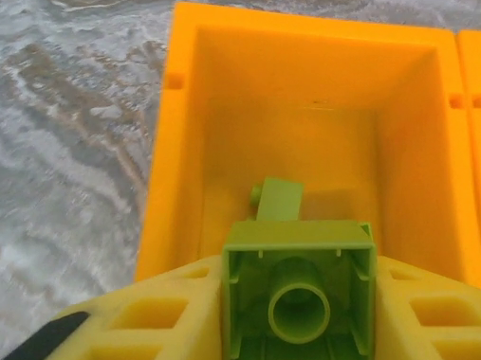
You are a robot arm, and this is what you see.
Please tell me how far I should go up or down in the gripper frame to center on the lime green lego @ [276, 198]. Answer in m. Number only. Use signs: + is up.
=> -0.028
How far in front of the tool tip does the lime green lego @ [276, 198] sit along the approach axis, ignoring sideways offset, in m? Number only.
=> 0.075
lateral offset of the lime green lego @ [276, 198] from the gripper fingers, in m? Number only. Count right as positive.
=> -0.010
